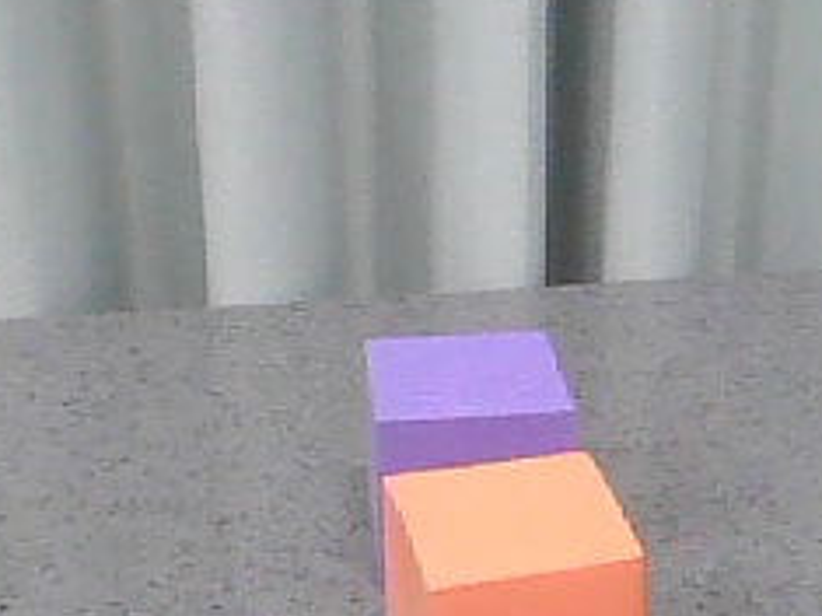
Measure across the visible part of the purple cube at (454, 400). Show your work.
Real size ≈ 6.1 cm
Edge pixels: (370, 407), (569, 392)
Size in the image = √((569 − 370)² + (407 − 392)²) = 200 px
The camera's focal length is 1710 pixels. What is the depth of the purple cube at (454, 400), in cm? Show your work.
Distance = focal length × real size ÷ size in the image = 1710 × 6.1 ÷ 200 = 52.2 cm
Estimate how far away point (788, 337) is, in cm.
71.2
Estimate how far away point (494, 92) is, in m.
0.72
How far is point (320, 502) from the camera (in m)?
0.58
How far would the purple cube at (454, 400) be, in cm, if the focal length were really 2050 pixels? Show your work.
Distance = focal length × real size ÷ size in the image = 2050 × 6.1 ÷ 200 = 62.5 cm
